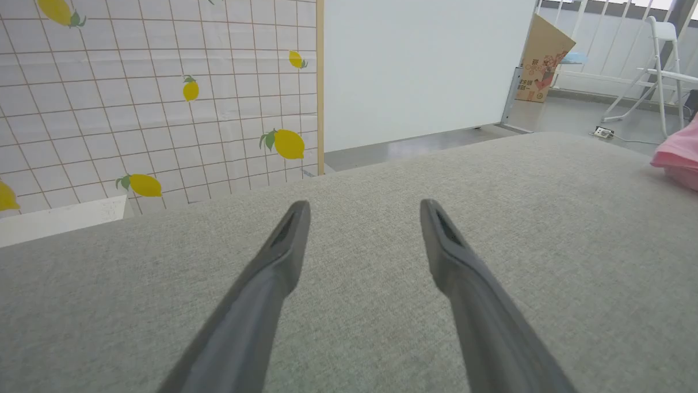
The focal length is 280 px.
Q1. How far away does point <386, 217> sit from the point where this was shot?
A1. Around 207 mm.

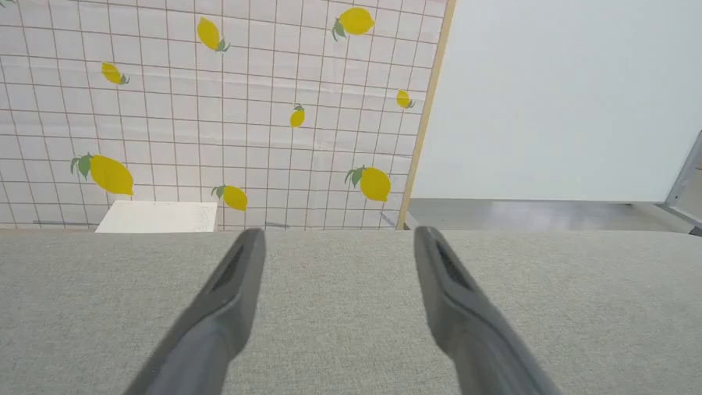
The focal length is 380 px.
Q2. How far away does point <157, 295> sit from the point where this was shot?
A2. Around 282 mm.

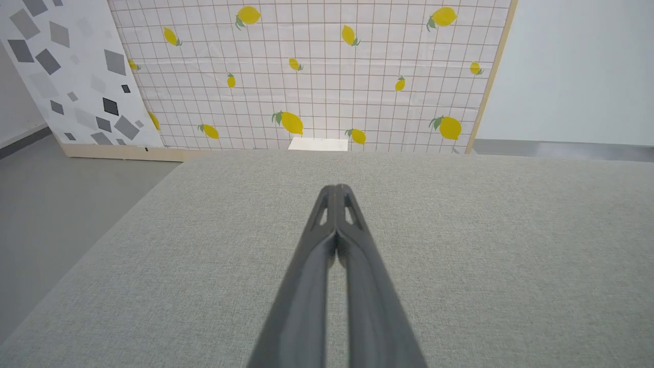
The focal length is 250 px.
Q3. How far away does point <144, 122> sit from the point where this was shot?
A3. Around 1028 mm.

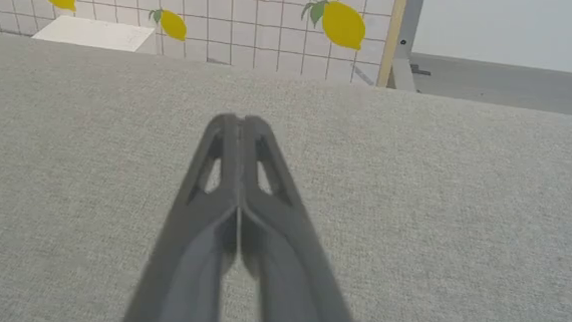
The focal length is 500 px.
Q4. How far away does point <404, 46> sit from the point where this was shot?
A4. Around 1034 mm.

